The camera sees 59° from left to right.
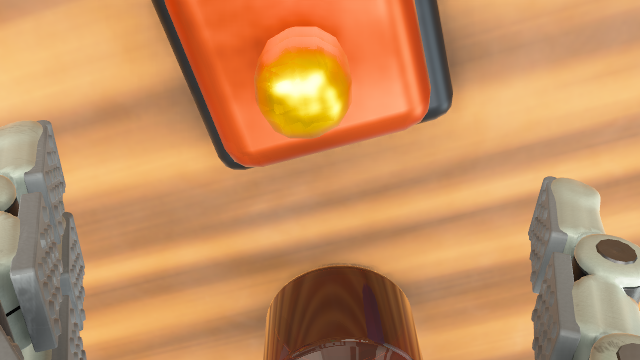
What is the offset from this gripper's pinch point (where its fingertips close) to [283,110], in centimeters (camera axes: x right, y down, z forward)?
(-0.7, -2.6, 1.6)

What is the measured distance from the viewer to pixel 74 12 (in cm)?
23.9

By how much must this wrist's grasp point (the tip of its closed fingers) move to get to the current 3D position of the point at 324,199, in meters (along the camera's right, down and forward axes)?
(0.006, 0.004, 0.143)

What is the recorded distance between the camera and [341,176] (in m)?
0.282

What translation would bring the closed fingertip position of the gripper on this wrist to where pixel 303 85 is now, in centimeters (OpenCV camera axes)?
(-0.1, -3.2, 1.3)

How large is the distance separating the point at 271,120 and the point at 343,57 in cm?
3.0

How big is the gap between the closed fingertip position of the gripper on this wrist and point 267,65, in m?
0.044

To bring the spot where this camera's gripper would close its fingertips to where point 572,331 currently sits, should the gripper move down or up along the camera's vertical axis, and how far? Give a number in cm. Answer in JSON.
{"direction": "down", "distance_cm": 2.1}

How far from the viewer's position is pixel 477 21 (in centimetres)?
24.4

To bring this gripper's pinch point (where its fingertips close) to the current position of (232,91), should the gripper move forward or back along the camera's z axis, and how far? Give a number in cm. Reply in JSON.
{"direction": "forward", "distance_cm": 5.9}

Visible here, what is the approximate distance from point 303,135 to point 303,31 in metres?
0.033

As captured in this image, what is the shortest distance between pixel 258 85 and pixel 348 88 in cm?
2.6

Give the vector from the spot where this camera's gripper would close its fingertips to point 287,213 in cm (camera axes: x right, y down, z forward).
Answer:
(-1.3, 1.2, 14.7)

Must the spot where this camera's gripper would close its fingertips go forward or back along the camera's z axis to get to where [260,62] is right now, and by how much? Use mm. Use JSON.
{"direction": "forward", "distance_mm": 26}

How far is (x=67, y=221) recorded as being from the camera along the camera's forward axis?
0.141 meters

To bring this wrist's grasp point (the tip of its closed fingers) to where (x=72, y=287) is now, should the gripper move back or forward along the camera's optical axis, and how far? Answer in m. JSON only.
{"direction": "back", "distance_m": 0.018}

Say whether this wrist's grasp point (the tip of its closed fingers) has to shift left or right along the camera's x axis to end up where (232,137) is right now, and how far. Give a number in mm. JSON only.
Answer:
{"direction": "left", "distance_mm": 30}

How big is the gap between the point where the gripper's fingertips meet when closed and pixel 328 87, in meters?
0.036

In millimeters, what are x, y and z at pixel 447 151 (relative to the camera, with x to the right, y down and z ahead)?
(62, -14, 276)

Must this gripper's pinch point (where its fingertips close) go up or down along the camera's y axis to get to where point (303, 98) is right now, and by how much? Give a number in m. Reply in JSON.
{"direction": "up", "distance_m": 0.029}
